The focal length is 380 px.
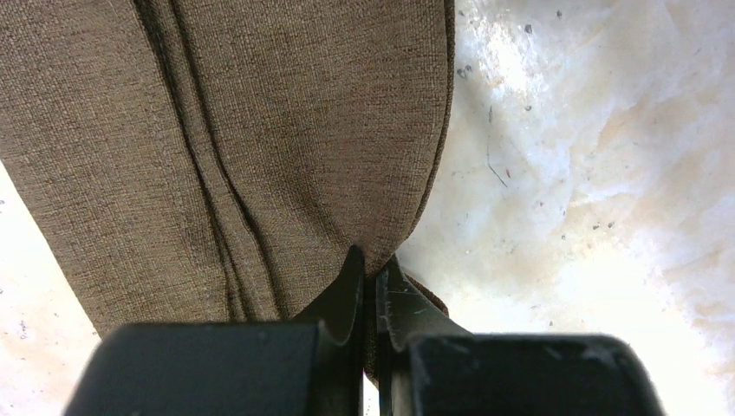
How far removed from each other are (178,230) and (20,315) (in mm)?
108

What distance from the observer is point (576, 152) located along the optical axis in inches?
5.35

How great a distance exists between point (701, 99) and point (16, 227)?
0.268 m

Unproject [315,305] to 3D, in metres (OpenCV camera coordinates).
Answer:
(-0.014, 0.023, 0.089)

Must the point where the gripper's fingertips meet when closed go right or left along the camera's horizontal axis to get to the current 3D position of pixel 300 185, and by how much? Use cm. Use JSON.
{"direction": "left", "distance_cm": 2.7}

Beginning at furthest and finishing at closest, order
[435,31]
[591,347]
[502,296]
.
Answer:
[502,296]
[435,31]
[591,347]

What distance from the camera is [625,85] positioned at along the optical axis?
4.97 inches

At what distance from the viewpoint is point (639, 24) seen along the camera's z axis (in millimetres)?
119

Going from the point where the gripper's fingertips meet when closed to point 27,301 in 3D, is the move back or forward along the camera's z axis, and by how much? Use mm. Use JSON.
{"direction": "forward", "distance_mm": 21}

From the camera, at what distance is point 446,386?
0.099 feet

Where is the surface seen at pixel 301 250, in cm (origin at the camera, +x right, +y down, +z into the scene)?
(-2.8, 1.7, 14.5)

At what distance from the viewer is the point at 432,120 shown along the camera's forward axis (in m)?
0.118

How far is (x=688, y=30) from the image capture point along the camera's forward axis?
0.392 ft

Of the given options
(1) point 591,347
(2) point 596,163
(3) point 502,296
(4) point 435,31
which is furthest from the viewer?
(3) point 502,296

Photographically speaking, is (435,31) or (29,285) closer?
(435,31)

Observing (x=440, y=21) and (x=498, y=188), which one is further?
(x=498, y=188)

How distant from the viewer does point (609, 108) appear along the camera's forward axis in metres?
0.130

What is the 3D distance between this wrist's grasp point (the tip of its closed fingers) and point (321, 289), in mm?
25

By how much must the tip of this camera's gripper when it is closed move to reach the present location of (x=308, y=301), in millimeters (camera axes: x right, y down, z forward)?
(-27, 19, 4)

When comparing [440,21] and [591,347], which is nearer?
[591,347]

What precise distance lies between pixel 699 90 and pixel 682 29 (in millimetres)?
22

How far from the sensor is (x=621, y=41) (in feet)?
0.398

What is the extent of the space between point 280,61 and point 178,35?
3.3cm

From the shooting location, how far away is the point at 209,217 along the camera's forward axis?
13.8cm

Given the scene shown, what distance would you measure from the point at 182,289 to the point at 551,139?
151mm

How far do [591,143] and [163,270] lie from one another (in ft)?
0.548

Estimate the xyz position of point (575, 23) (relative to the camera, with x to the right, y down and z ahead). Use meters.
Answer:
(0.065, -0.060, 0.120)
